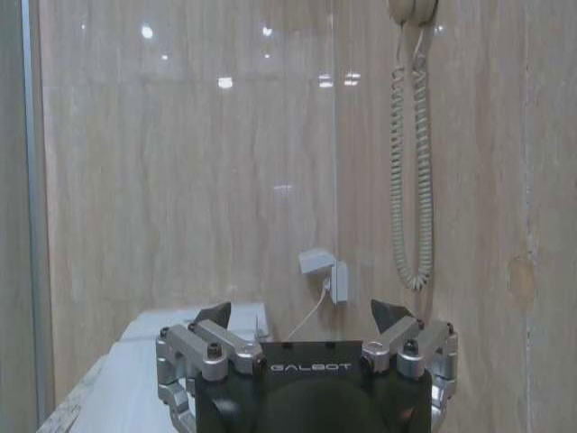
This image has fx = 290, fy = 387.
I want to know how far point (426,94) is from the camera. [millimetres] 415mm.
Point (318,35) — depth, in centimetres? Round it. 108cm.
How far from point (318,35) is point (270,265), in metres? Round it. 0.66m.
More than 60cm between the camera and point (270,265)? Yes.
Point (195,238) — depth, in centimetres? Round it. 106cm.
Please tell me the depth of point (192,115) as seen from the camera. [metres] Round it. 1.05m.
